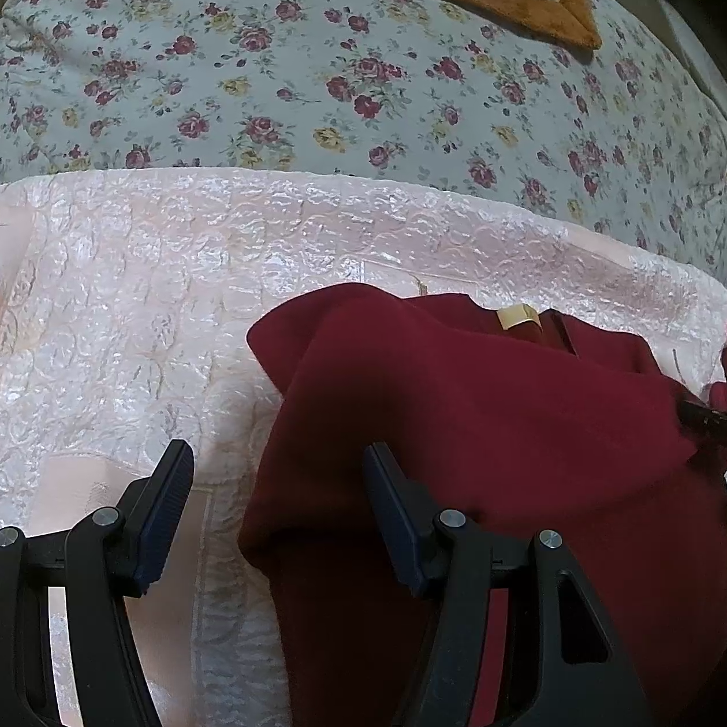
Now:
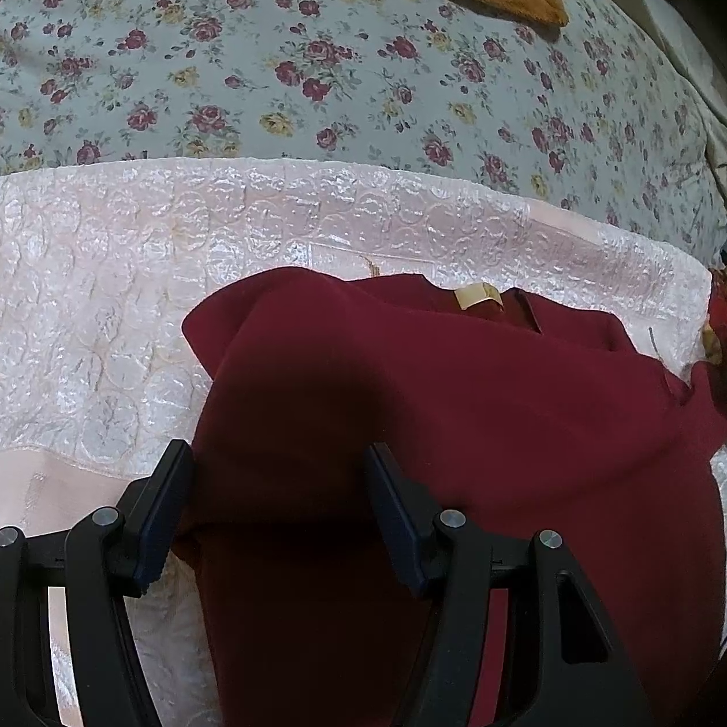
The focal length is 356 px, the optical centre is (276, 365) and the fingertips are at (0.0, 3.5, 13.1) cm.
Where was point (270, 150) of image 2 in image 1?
[324, 165]
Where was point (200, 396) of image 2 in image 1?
[264, 409]
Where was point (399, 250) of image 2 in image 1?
[446, 270]
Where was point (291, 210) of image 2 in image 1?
[346, 226]
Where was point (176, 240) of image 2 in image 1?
[231, 250]
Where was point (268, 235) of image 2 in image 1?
[323, 250]
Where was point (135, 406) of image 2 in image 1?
[197, 415]
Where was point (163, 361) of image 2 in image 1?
[224, 371]
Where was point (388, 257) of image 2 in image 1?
[435, 276]
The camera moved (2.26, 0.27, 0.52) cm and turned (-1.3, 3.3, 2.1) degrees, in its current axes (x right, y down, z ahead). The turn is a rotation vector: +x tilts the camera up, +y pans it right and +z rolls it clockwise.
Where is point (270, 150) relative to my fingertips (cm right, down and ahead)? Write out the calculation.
Match in image 1: (324, 165)
Lens distortion: too large to triangulate
Estimated depth ≈ 24.8 cm
Right of the camera ≈ -0.5 cm
Down from the camera ≈ -17.3 cm
Offset = (right, down, depth) − fingertips = (-0.5, -17.3, 24.8) − (0.0, 3.5, 13.1) = (-0.5, -20.8, 11.7) cm
Between the fingers? no
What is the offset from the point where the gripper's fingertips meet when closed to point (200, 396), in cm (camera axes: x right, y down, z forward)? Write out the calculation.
Match in image 1: (264, 409)
Lens distortion: small
Corrected for the turn = (264, 409) rotated by (1.3, -3.3, -2.1) degrees = (245, 402)
Disparity in x = 245 − 200 = 45 px
Pixels from centre = 245 − 276 = -31 px
Depth = (focal length × move right − pixels from centre × move ahead) ÷ disparity = (356 × 2.26 − (-31) × 0.52) ÷ 45 = (804.56 − (-16.12)) ÷ 45 = 820.68 ÷ 45 = 18.2 cm
Right of the camera = (x − centre x) × depth ÷ focal length = (200 − 276) × 18.2 ÷ 356 = -3.9 cm
Down from the camera = (y − centre y) × depth ÷ focal length = (396 − 365) × 18.2 ÷ 356 = 1.6 cm
Offset = (right, down, depth) − fingertips = (-3.9, 1.6, 18.2) − (0.0, 3.5, 13.1) = (-3.9, -1.9, 5.1) cm
Between the fingers? no
